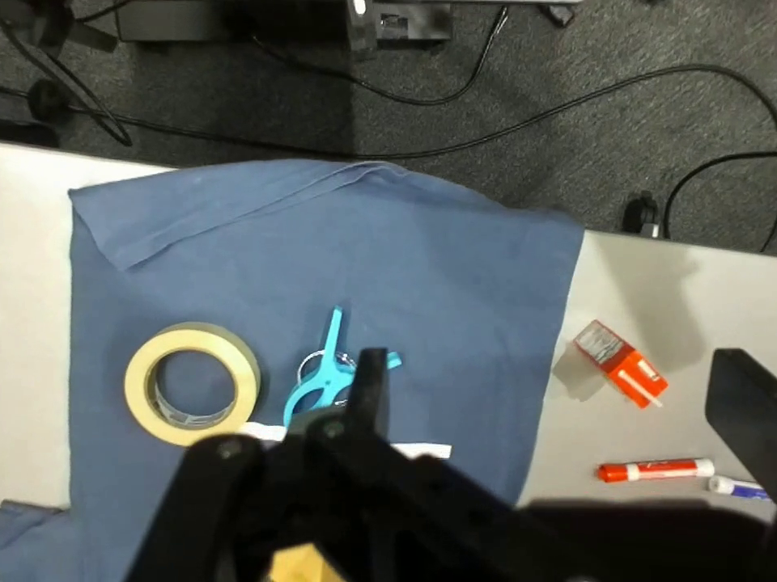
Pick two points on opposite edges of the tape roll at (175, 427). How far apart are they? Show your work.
Actual size ≈ 12.2 cm
Edges: (126, 401), (257, 363)
Size in the image = √((257 − 126)² + (401 − 363)²) = 136 px
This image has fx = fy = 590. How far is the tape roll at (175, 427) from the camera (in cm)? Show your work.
Distance = focal length × actual size / size in the image = 590 × 12.2 / 136 = 52.9 cm
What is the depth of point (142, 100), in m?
1.19
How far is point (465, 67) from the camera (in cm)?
120.5
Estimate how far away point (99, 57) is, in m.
1.16
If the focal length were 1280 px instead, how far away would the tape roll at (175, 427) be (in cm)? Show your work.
Distance = focal length × actual size / size in the image = 1280 × 12.2 / 136 = 114.8 cm
